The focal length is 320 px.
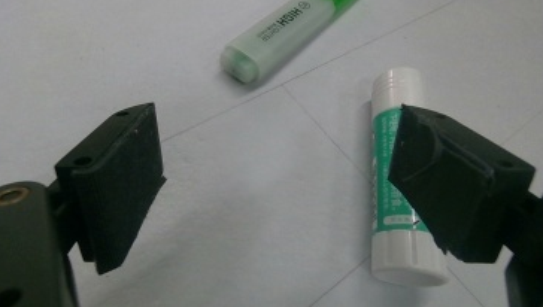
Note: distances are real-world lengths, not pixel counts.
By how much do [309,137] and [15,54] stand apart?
0.157 metres

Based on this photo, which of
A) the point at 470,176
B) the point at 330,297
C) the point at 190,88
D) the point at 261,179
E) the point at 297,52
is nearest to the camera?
the point at 470,176

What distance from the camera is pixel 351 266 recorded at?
13.2cm

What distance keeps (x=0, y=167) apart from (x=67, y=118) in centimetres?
3.3

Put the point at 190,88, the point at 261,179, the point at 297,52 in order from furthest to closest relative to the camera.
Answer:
1. the point at 297,52
2. the point at 190,88
3. the point at 261,179

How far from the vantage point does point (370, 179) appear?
154 millimetres

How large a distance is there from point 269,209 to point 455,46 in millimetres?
167

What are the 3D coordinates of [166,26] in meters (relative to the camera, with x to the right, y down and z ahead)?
(-0.062, -0.075, 0.186)

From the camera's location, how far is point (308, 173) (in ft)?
0.493

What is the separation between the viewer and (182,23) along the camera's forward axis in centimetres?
18.9

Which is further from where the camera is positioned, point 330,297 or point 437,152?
point 330,297

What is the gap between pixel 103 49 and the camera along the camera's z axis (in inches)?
6.70

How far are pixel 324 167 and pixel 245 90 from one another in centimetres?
5.8

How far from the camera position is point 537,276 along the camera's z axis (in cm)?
6.4

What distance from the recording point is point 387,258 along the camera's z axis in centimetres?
11.7

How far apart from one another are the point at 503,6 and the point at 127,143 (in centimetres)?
28.3

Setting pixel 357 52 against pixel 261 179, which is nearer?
pixel 261 179

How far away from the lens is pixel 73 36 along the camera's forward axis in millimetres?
172

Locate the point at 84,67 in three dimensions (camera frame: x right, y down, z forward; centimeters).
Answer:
(-9.7, -4.4, 16.2)

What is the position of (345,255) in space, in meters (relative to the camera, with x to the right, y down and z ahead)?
(0.030, 0.042, 0.133)

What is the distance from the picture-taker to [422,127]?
0.088m

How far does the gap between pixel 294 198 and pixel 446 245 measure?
0.070 metres

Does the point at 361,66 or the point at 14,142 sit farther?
the point at 361,66
